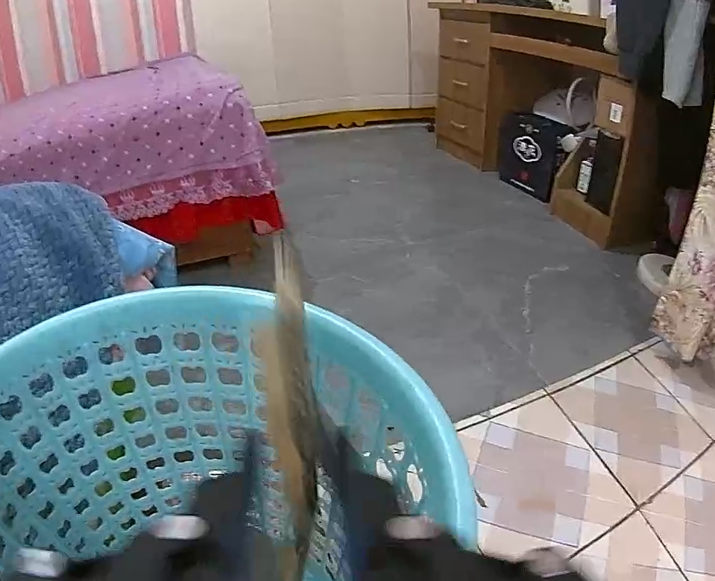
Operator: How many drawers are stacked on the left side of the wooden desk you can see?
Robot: Three drawers.
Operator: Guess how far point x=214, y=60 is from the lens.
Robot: ~206.2 centimetres
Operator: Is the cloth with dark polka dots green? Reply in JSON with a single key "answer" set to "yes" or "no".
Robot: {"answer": "no"}
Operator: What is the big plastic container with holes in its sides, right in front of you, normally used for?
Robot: It is normally used for holding and carrying things such as laundry.
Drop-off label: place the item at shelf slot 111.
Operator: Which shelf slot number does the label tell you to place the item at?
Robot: The label says to place it at shelf slot 111.
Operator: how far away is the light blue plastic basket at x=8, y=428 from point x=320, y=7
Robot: ~250.4 centimetres
